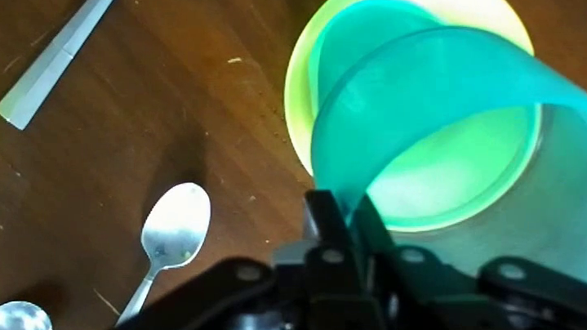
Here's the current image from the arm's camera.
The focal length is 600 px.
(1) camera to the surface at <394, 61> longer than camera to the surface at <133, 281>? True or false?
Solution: False
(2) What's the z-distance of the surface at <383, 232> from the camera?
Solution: 5.7 in
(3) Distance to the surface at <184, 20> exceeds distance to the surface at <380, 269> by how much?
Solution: 7.2 in
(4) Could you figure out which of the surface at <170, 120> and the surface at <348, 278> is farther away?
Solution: The surface at <170, 120>
